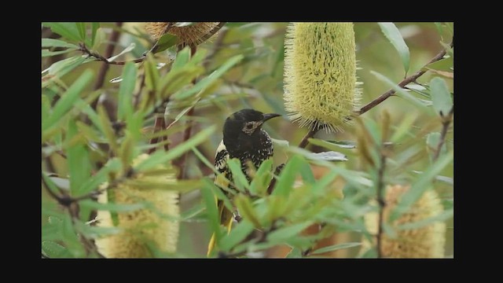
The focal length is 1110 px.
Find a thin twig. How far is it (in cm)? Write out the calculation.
Location: (382, 95)
Edges: (299, 145), (453, 46)
Span in pixels = √((453 - 299)² + (145 - 46)²) = 183 px
Physical span ≈ 15.6 cm
Distance = focal length · physical span / span in pixels = 1110 · 15.6 / 183 = 94.6 cm
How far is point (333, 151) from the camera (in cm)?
88.4
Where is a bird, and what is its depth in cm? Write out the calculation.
Location: (243, 149)
Edges: (207, 255), (255, 110)
Span in pixels = √((255 - 207)² + (255 - 110)²) = 153 px
Physical span ≈ 13.7 cm
Distance = focal length · physical span / span in pixels = 1110 · 13.7 / 153 = 99.4 cm
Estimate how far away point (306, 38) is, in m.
0.91
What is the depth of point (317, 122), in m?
0.92
